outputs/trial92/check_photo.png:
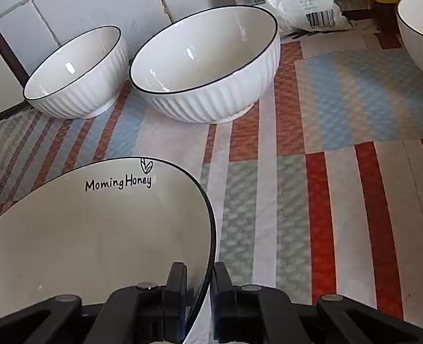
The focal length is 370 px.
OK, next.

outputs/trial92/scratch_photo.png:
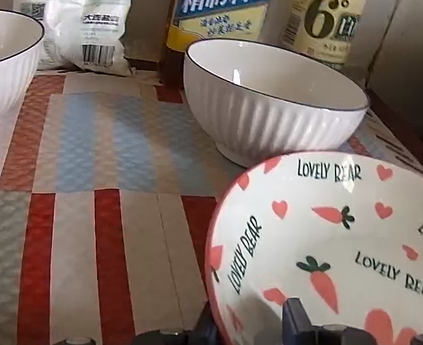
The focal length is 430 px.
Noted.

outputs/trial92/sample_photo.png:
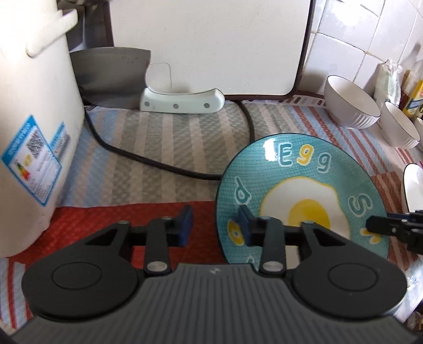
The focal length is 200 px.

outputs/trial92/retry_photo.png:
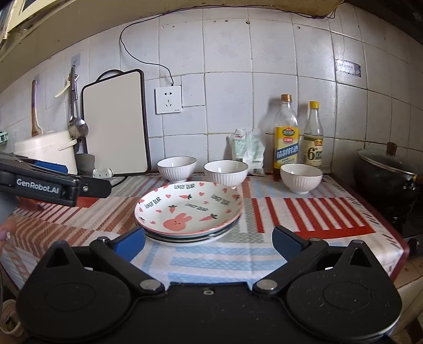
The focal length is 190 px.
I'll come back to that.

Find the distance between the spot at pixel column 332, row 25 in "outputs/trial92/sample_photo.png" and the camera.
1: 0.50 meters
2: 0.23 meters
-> 2
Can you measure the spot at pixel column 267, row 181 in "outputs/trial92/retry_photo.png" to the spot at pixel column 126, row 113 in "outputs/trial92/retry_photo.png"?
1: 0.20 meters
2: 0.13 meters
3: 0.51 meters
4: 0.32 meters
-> 3
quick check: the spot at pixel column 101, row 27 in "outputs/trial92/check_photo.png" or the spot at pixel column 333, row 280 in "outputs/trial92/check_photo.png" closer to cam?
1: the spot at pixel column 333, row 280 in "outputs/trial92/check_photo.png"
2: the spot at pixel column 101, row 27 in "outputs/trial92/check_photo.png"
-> 1
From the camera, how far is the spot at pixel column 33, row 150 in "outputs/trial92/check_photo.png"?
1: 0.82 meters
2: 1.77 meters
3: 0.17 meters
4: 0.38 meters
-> 4
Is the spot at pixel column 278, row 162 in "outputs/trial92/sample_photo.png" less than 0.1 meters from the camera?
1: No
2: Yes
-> 1
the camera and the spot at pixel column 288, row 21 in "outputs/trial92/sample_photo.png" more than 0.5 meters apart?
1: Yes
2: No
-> 2
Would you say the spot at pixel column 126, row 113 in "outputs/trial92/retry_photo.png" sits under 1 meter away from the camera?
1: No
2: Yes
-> 2
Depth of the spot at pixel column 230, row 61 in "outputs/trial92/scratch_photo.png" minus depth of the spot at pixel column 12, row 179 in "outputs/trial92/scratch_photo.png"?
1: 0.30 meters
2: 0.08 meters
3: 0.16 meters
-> 2
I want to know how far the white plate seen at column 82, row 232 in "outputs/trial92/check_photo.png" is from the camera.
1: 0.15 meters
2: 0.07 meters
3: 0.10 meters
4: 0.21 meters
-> 4
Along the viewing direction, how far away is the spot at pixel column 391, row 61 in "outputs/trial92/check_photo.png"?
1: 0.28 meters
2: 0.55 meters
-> 1
